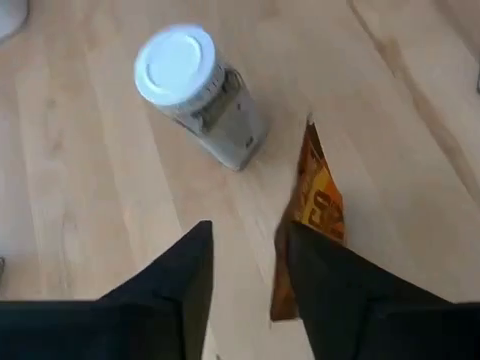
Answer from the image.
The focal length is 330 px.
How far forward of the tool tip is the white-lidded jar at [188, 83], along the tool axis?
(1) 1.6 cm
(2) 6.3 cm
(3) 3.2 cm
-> 2
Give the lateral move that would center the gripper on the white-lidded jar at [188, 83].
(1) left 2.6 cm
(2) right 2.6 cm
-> 1
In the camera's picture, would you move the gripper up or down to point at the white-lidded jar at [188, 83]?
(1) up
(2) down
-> 1
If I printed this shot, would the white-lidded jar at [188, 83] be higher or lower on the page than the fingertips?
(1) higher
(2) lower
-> 1
